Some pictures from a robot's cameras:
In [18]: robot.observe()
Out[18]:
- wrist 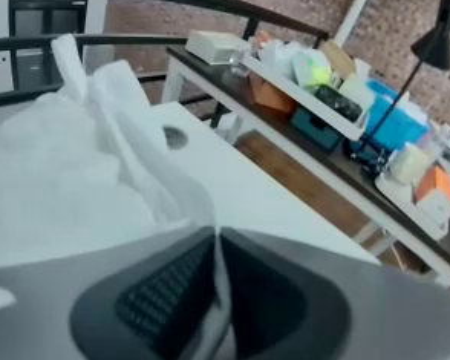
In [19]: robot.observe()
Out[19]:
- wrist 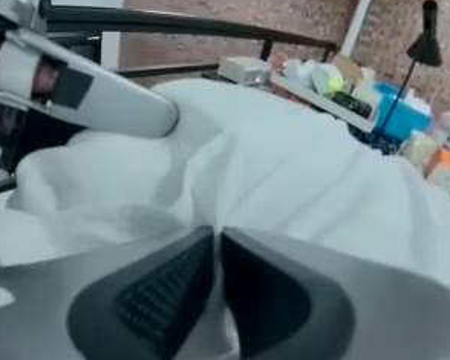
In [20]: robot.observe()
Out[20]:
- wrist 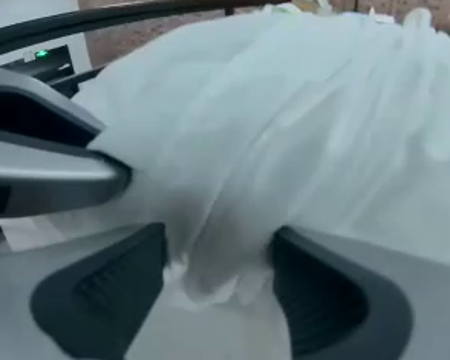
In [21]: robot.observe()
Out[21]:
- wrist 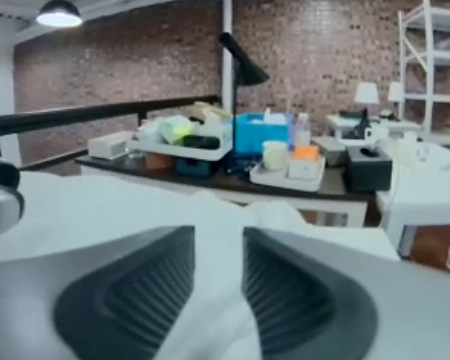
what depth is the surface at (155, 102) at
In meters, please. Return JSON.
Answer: {"value_m": 1.61}
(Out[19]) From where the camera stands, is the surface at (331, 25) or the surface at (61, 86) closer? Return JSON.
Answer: {"value": "surface at (61, 86)"}
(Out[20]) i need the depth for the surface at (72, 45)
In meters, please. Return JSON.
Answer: {"value_m": 4.55}
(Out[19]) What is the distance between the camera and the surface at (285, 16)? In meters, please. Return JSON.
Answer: {"value_m": 2.47}
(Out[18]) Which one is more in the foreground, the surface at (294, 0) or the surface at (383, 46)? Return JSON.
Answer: {"value": "surface at (383, 46)"}
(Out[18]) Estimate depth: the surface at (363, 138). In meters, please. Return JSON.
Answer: {"value_m": 0.73}
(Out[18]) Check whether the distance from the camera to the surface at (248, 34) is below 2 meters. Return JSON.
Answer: {"value": true}
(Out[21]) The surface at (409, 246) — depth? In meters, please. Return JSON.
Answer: {"value_m": 1.34}
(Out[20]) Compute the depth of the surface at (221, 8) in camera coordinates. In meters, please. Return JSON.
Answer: {"value_m": 1.14}
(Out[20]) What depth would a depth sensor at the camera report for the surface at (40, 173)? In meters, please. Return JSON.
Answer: {"value_m": 0.08}
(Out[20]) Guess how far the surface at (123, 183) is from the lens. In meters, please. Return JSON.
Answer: {"value_m": 0.12}
